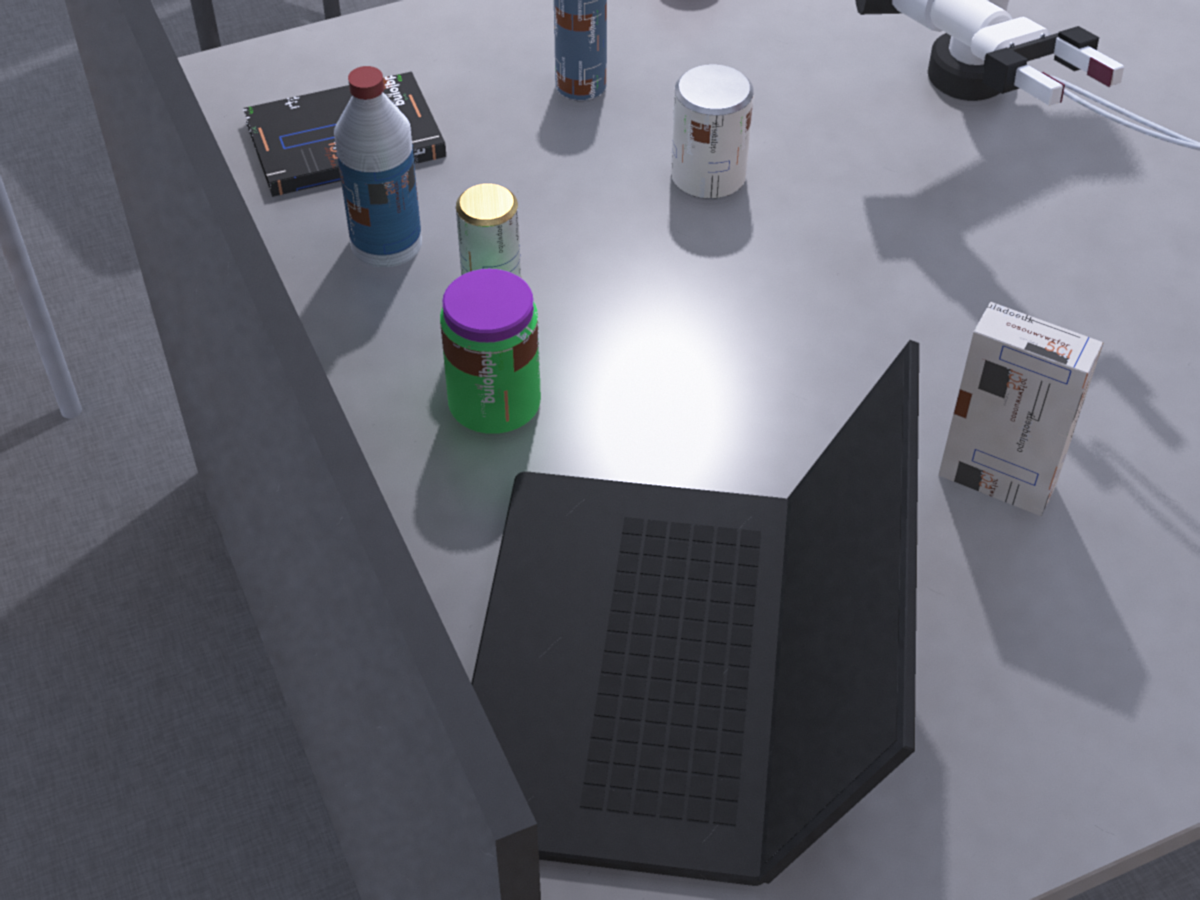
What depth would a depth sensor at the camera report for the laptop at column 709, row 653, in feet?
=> 4.2 feet
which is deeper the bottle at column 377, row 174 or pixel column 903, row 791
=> the bottle at column 377, row 174
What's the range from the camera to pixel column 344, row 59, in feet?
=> 5.8 feet
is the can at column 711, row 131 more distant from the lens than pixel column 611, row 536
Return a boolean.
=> true
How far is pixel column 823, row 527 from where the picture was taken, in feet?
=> 4.2 feet
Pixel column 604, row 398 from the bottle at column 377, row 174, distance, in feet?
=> 0.9 feet
